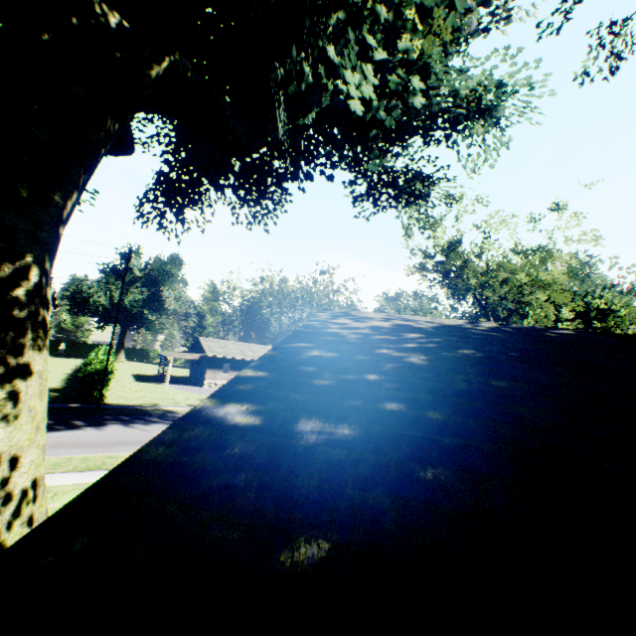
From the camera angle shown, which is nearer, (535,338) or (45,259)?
(535,338)

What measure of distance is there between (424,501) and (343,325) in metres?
4.18

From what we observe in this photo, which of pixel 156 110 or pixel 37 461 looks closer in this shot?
pixel 37 461

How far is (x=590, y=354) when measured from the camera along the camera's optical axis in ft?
15.3

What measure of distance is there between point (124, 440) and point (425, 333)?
18.1 meters

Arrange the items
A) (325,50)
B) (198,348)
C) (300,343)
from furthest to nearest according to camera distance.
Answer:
1. (198,348)
2. (325,50)
3. (300,343)

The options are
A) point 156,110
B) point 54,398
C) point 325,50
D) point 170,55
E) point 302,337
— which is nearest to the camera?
point 302,337

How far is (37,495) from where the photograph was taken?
25.4 feet

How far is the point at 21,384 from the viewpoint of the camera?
7.32 m

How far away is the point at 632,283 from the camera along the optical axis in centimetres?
6669

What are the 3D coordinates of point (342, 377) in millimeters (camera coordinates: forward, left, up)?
(3385, -259, -629)

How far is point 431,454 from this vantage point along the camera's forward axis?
213cm

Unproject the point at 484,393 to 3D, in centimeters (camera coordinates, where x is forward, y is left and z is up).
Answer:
(315, -165, -74)

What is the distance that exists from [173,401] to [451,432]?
1255 inches

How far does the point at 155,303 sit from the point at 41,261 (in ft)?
214

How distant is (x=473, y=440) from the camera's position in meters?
2.31

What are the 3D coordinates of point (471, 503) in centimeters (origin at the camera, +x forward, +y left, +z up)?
(172, -83, -100)

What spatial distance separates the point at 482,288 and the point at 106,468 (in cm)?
2417

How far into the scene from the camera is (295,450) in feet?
6.90

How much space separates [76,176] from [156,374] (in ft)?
163

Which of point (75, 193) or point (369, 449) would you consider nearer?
point (369, 449)

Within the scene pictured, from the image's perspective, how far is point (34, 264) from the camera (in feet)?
24.8

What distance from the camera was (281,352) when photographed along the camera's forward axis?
4.12m
